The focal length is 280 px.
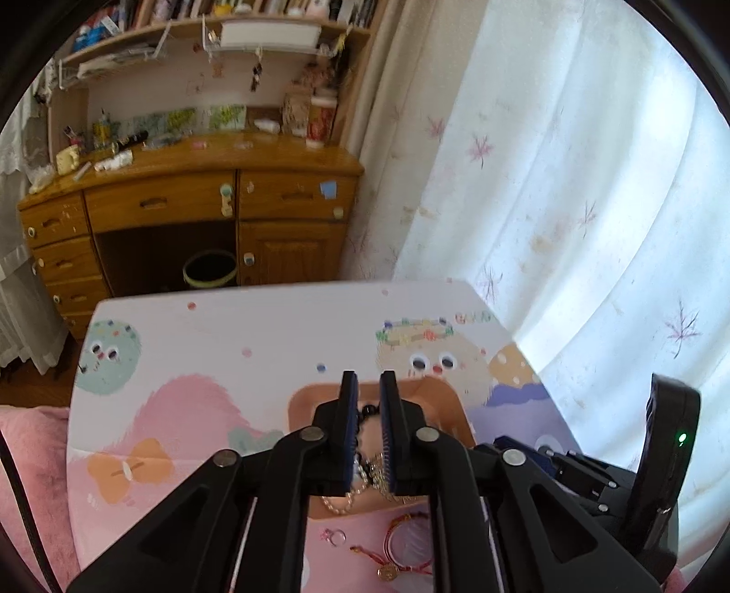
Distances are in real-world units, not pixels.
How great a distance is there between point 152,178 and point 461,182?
2.420ft

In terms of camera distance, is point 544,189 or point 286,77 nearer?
point 544,189

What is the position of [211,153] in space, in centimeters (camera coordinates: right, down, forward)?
(-43.1, -44.2, 61.8)

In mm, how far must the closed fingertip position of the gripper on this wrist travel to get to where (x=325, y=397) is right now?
164

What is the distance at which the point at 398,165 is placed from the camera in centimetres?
58.7

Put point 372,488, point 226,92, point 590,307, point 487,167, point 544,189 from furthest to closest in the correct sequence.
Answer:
1. point 226,92
2. point 487,167
3. point 544,189
4. point 590,307
5. point 372,488

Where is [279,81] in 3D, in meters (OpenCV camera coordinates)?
(-0.335, -0.914, 0.812)

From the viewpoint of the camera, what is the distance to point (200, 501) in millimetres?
47

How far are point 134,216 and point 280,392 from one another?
2.318 ft

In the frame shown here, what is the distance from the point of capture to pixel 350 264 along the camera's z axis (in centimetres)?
88.5

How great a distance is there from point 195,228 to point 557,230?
1182 millimetres

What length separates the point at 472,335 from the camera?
429 mm

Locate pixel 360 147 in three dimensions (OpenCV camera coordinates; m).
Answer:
(-0.009, -0.506, 0.775)

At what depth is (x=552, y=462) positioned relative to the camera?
0.151 metres

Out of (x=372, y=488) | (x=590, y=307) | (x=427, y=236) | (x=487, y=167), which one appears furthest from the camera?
(x=427, y=236)

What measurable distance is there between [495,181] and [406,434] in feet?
1.691

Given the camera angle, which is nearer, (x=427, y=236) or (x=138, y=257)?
(x=427, y=236)

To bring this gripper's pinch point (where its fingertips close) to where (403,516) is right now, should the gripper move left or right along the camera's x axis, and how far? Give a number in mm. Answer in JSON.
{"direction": "right", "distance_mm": 39}

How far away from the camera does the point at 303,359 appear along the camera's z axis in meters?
0.327

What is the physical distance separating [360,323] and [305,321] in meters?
0.076

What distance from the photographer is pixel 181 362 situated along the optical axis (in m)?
0.276

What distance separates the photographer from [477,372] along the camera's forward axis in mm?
374

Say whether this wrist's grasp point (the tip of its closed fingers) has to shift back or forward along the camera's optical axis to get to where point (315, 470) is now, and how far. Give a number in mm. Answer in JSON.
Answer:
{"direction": "back", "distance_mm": 66}

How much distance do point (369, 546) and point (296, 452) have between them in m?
0.221

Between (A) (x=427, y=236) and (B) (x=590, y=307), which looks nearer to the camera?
(B) (x=590, y=307)

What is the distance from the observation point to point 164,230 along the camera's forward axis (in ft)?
3.043

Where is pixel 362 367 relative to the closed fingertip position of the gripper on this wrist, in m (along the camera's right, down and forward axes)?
(0.000, 0.036, 0.208)
